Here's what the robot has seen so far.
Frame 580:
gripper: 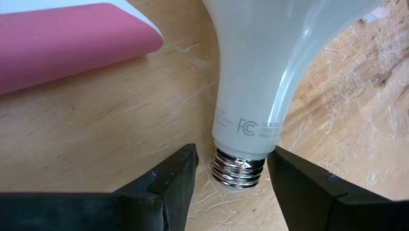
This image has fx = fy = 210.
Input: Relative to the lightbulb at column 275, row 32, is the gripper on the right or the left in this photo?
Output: Left
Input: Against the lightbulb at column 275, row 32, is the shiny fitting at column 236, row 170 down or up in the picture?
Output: Down
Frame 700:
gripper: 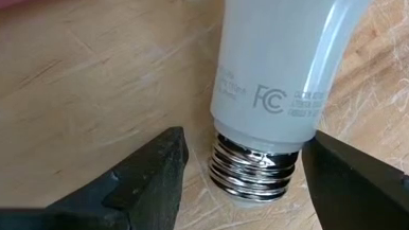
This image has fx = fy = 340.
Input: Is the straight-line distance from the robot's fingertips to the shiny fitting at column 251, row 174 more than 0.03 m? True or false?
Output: False
